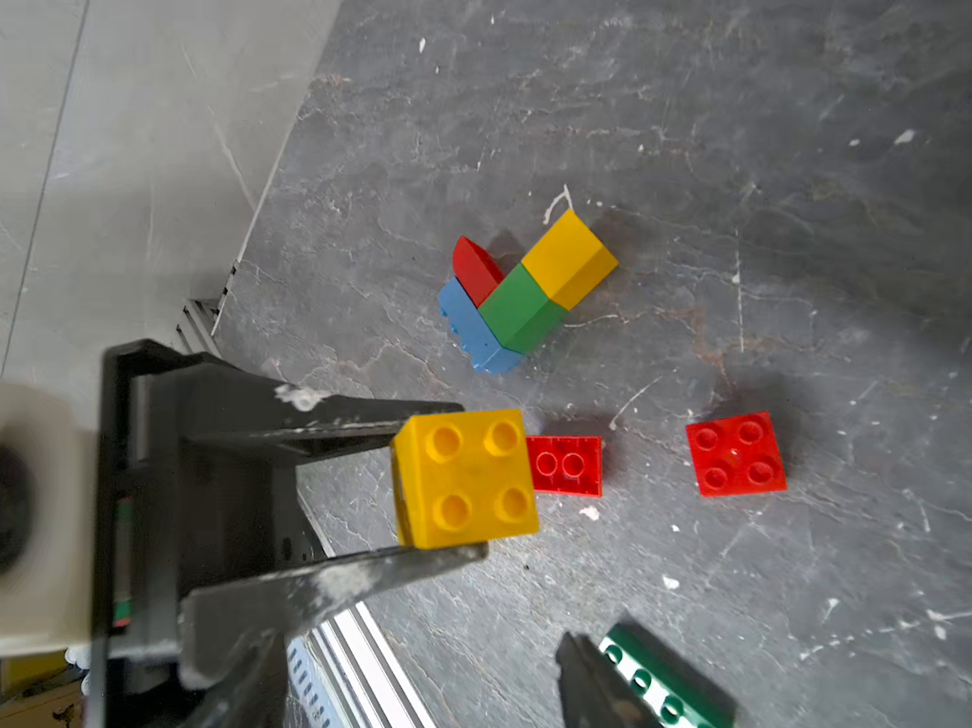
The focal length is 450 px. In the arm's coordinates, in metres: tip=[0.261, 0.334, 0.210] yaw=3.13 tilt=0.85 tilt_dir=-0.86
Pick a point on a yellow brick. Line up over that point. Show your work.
Yellow brick: pixel (458, 455)
Where the gripper would land: (431, 654)
Error right in the image ~ -0.004 m
Error up in the image ~ 0.040 m
Image right, in the arm's axes = (cos(yaw), sin(yaw)) = (cos(3.13), sin(3.13)) = (-1.000, 0.012)
Image up, in the arm's axes = (-sin(yaw), cos(yaw)) = (-0.012, -1.000)
Move = error right * image right + error up * image up = -0.004 * (-1.000, 0.012) + 0.040 * (-0.012, -1.000) = (0.004, -0.040) m
New position = tip + move = (0.261, 0.334) + (0.004, -0.040) = (0.265, 0.294) m
Length of the move = sqrt(0.004**2 + (-0.040)**2) = 0.040 m
Already lined up (within 0.02 m)? 0.040 >= 0.02, so no
